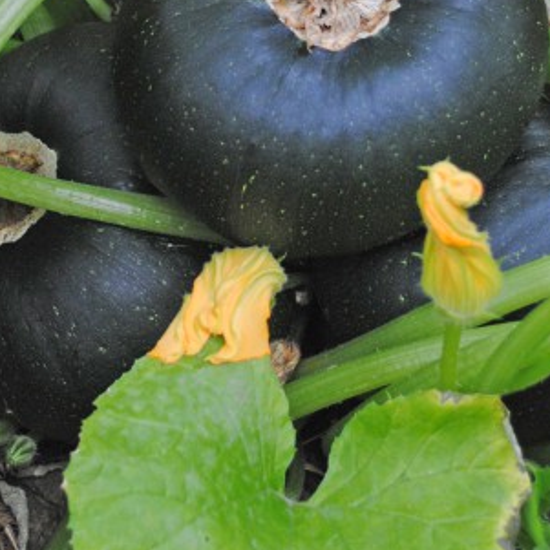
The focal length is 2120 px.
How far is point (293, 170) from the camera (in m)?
0.968
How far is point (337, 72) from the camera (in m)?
0.967
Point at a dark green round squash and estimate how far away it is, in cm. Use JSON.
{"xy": [327, 50], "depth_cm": 97.3}
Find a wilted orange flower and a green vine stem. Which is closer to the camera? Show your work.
Wilted orange flower: at (455, 243), depth: about 82.1 cm
Green vine stem: at (66, 196), depth: about 100.7 cm
Compare the depths: 82.1 < 100.7
Closer to the camera: wilted orange flower
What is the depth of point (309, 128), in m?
0.963
